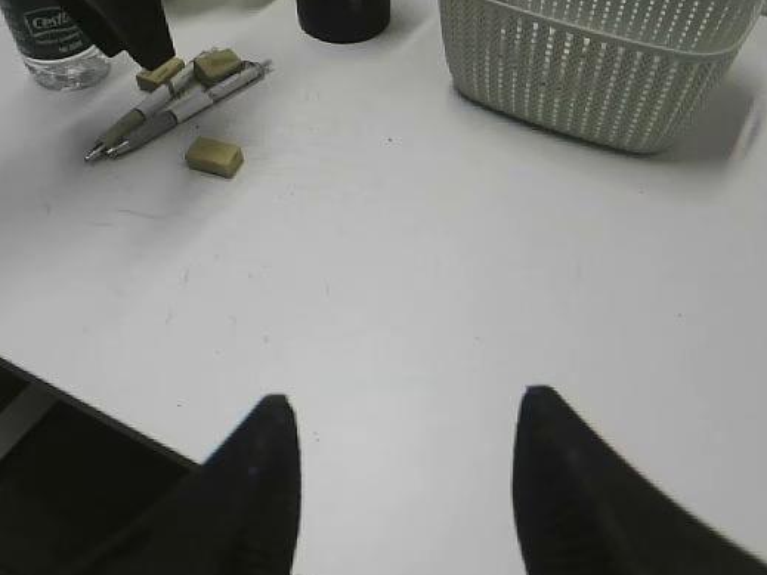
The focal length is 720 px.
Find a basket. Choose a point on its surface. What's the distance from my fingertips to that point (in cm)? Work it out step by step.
Where the fingertips would meet: at (410, 450), depth ≈ 12.1 cm
Basket: at (606, 45), depth ≈ 44.6 cm
Forward = object depth - fingertip depth = 44.6 - 12.1 = 32.5 cm
Right of the fingertips ≈ 11.7 cm
Down from the fingertips ≈ -18.0 cm
Distance = √(forward² + right² + down²) = √(32.5² + 11.7² + (-18.0)²) = 39.0 cm
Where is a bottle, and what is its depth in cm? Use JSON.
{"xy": [45, 30], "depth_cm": 51.4}
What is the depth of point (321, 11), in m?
0.580
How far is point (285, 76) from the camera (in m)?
0.566
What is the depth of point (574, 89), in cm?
48.2
